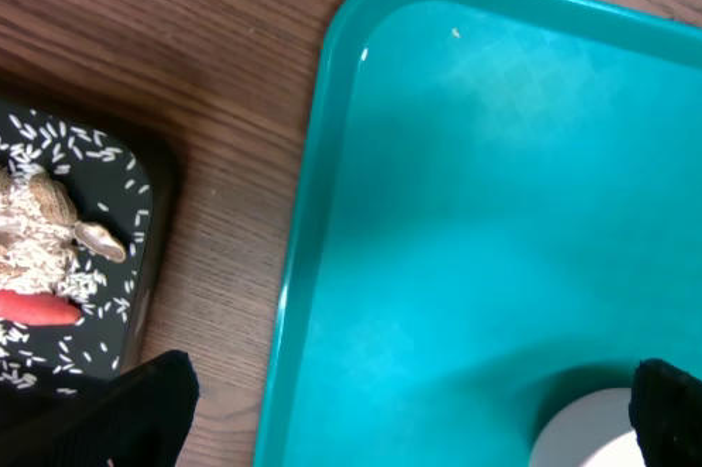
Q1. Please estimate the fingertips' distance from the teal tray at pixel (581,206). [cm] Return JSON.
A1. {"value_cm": 17.2}

